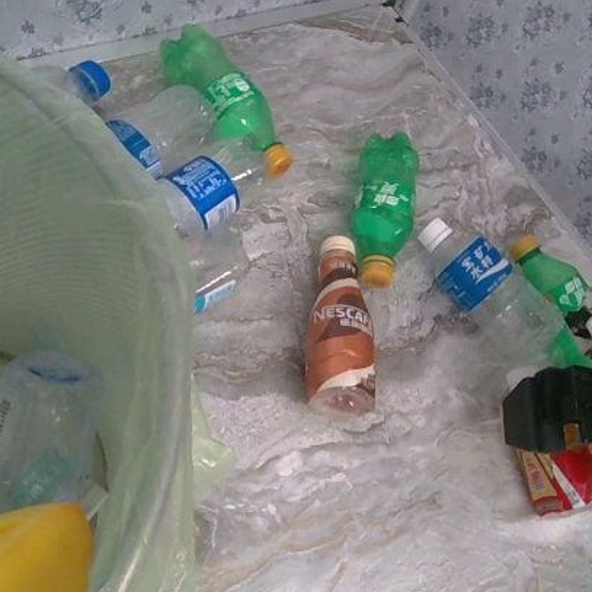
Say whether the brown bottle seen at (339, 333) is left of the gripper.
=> yes
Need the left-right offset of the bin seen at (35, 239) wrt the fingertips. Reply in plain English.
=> Relative to the jaws, the side-to-side position of the bin seen at (35, 239) is 14.5 cm to the left.
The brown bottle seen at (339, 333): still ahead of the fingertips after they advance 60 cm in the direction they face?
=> no
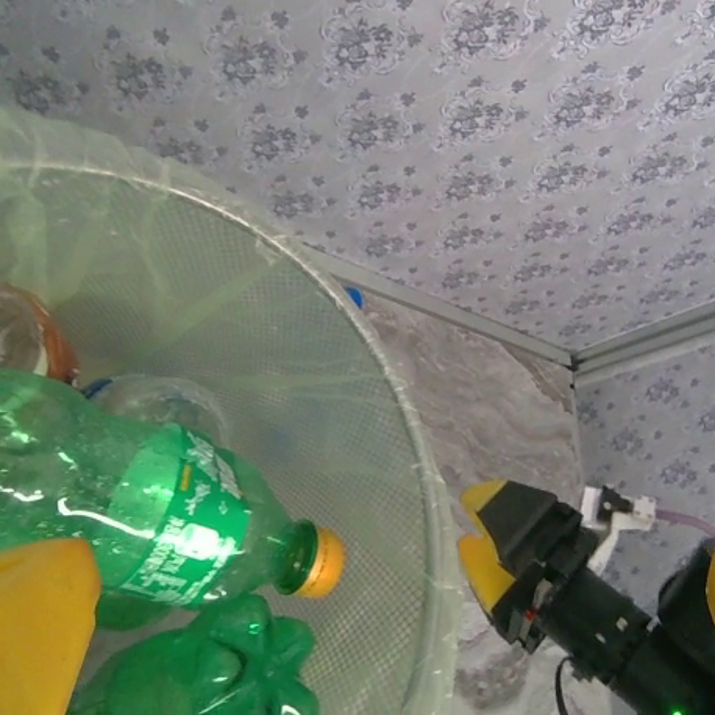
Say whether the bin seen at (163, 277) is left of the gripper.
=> yes
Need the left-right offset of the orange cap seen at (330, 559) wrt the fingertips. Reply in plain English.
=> Relative to the jaws, the side-to-side position of the orange cap seen at (330, 559) is 2.9 cm to the left.
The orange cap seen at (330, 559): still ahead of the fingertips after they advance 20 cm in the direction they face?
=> no
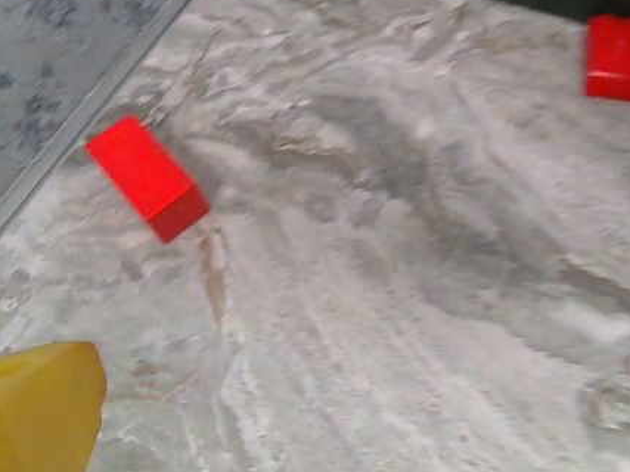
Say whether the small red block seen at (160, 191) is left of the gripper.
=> yes
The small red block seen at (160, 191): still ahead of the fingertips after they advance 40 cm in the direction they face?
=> no
